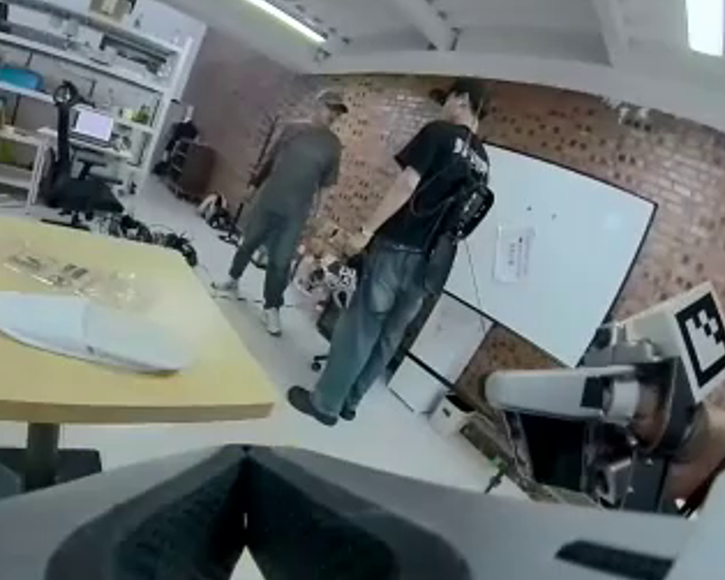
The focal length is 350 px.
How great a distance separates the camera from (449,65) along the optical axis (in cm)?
298.1

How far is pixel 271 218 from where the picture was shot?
2.457m

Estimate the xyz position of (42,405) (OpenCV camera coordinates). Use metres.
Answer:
(-0.328, 0.133, 0.257)

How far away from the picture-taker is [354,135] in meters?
3.602

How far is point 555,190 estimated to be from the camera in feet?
6.071

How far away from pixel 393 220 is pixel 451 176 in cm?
30.1

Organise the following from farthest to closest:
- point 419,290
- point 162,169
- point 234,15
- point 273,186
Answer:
1. point 162,169
2. point 234,15
3. point 273,186
4. point 419,290

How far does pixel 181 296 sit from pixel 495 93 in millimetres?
2981

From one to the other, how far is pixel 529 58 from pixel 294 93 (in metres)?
2.990

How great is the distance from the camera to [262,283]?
3.338 m

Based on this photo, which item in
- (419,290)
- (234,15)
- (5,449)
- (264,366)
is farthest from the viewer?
(234,15)

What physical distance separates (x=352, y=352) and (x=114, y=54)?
3411mm

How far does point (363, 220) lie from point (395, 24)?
2134 millimetres

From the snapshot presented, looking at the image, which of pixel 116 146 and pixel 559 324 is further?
pixel 116 146

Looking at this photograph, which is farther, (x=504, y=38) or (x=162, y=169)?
(x=162, y=169)

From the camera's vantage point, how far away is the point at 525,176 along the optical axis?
1946 mm

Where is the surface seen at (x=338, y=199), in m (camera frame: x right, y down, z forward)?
(-0.228, -0.941, 3.632)

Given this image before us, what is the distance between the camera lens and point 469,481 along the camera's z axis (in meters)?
2.038

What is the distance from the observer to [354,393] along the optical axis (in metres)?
1.915

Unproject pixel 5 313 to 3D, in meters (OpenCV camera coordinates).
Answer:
(-0.443, 0.035, 0.290)

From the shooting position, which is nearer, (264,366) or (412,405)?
(264,366)

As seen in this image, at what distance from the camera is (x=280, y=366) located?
6.917ft

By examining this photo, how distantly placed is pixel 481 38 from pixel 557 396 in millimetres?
3607
